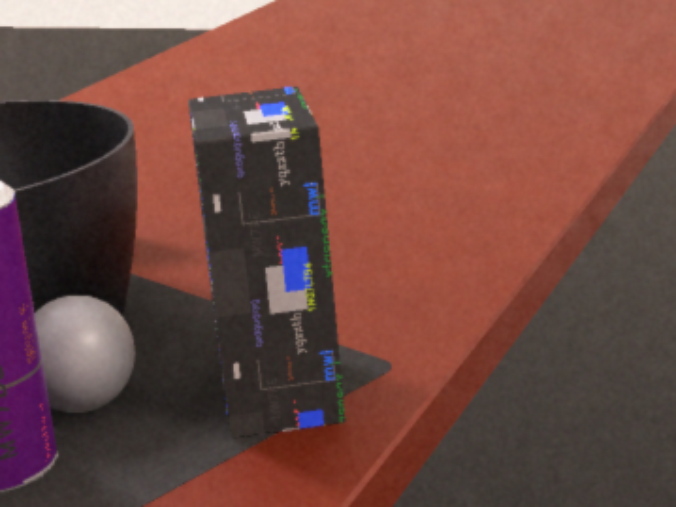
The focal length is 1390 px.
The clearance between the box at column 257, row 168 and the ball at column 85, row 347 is 41 millimeters.
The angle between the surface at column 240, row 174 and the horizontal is 90 deg.
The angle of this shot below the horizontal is 21 deg.
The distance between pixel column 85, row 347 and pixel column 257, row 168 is 127 millimeters.
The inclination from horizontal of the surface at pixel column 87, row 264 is 80 deg.
